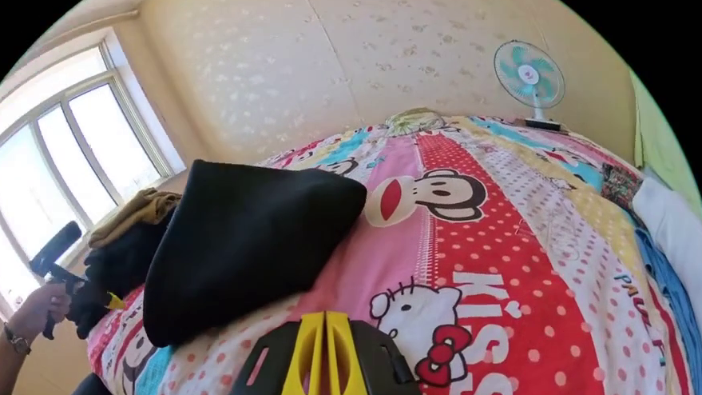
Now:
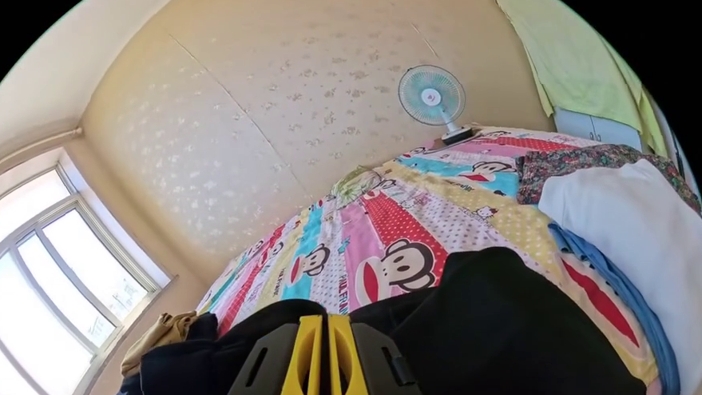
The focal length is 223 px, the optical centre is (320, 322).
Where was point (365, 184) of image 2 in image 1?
[425, 122]
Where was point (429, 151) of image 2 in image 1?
[507, 123]
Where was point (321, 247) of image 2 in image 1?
[349, 160]
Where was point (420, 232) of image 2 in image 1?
[476, 169]
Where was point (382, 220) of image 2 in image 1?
[433, 151]
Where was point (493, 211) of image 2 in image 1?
[571, 186]
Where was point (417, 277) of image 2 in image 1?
[457, 207]
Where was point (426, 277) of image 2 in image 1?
[470, 210]
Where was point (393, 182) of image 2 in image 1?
[457, 130]
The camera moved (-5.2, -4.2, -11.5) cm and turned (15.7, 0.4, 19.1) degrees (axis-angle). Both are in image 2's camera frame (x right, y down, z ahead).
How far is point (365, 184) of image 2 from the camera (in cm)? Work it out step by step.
In image 1: (425, 122)
Lens distortion: too large to triangulate
Depth ≈ 101.6 cm
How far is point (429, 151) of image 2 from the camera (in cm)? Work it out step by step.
In image 1: (507, 123)
Lens distortion: too large to triangulate
Depth ≈ 95.8 cm
